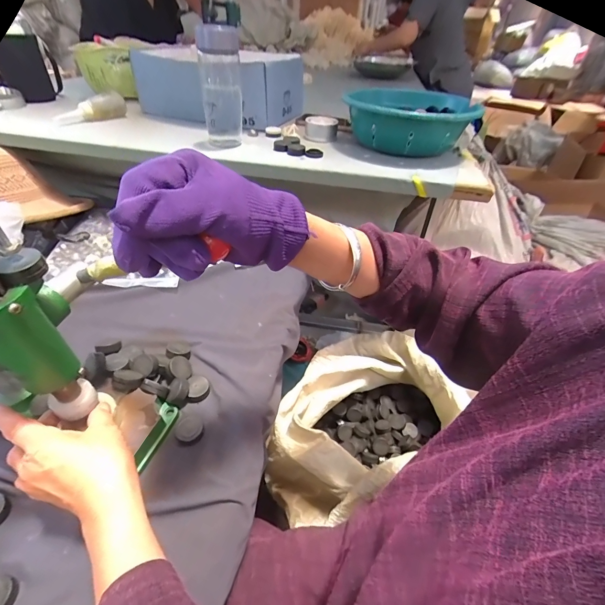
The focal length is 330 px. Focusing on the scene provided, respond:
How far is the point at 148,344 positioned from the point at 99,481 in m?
0.241

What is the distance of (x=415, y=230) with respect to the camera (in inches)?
40.87

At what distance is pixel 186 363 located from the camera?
17.65 inches

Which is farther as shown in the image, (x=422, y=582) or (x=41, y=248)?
(x=41, y=248)

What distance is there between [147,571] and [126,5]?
2.033m

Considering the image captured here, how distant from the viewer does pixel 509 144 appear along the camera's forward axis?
2248 millimetres

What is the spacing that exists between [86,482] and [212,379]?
19.3 centimetres

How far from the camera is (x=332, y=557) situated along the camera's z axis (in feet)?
1.252

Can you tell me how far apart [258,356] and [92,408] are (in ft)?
0.698

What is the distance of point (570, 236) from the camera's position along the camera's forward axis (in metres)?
0.961

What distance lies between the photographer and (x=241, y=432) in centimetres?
40.0

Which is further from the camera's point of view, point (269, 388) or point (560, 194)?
point (560, 194)

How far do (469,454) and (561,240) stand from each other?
39.72 inches

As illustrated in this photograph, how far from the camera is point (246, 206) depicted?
216 millimetres

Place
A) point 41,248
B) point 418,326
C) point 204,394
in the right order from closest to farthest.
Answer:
point 418,326, point 204,394, point 41,248

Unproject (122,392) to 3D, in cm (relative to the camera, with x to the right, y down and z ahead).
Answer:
(-21.6, 10.8, 39.2)

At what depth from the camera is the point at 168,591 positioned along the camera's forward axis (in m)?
0.231

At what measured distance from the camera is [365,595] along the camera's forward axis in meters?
0.230

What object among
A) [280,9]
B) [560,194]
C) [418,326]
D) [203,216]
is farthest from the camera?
[280,9]

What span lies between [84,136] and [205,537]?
73.4 centimetres

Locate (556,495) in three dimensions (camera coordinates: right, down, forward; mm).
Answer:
(132, 101, 170)

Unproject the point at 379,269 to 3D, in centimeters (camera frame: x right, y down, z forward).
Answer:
(7.1, -3.0, 30.1)

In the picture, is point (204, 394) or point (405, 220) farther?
point (405, 220)
